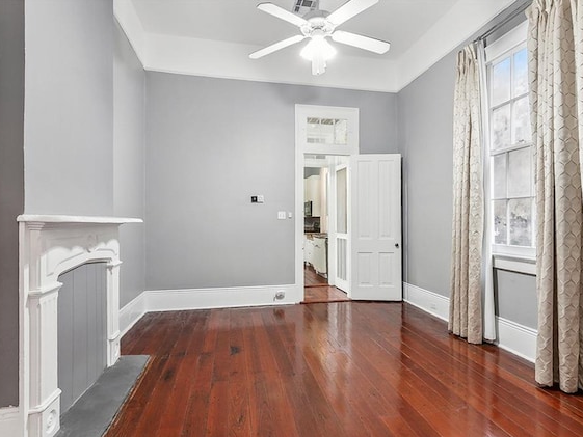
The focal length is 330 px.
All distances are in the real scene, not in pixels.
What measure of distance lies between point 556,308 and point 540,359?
37 cm

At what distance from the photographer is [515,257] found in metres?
2.85

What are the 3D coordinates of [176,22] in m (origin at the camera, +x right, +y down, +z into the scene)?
(-1.36, -2.32, 3.98)

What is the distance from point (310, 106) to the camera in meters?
4.70

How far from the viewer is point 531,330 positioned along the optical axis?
8.79 feet

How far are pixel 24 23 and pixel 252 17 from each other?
274cm

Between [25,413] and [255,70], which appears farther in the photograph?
[255,70]

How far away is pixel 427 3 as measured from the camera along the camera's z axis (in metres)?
3.59

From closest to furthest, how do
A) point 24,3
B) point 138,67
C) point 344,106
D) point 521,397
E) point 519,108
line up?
point 24,3 < point 521,397 < point 519,108 < point 138,67 < point 344,106

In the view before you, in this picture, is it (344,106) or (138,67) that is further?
(344,106)

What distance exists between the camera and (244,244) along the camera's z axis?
14.9ft

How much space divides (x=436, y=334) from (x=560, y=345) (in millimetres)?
1241

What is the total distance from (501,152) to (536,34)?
996 millimetres

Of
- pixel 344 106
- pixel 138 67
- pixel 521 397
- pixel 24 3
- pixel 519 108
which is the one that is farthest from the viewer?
pixel 344 106

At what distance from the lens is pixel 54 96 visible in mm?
1892

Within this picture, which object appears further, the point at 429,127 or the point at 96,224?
the point at 429,127

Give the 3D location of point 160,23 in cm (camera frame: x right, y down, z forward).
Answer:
(-155, -232, 401)

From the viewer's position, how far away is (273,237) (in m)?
4.61

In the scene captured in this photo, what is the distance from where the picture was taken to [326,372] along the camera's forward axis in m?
2.52

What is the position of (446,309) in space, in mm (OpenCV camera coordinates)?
(1795, 1058, 3798)

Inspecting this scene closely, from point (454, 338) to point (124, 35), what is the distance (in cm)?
450

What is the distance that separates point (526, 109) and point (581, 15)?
2.78 feet

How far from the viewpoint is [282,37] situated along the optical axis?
4.29 metres
